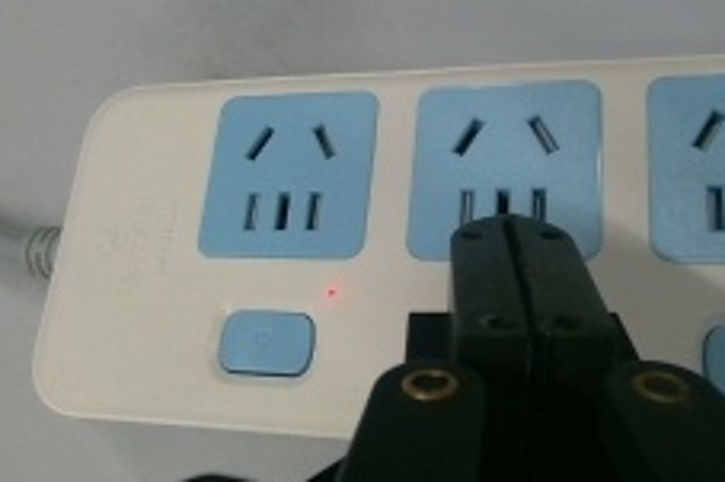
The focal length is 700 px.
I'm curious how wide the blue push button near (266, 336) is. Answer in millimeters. 11 millimeters
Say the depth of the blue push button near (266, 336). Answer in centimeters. 12.5 centimeters
